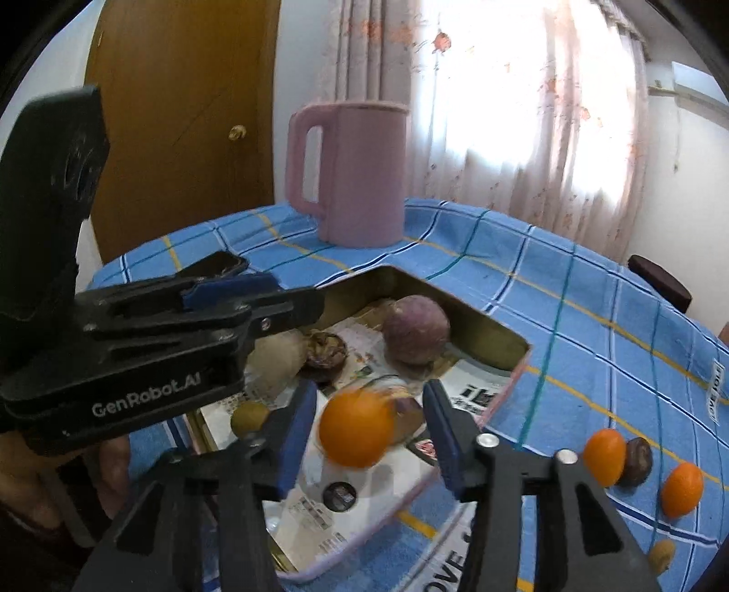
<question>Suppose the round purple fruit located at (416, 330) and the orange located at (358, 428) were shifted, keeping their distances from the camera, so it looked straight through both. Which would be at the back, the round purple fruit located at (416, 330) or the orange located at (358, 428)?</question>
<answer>The round purple fruit.</answer>
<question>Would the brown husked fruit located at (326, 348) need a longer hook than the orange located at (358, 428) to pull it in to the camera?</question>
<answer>Yes.</answer>
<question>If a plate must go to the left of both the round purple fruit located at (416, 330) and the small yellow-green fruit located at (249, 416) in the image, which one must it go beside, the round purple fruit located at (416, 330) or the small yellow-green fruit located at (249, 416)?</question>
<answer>The small yellow-green fruit.</answer>
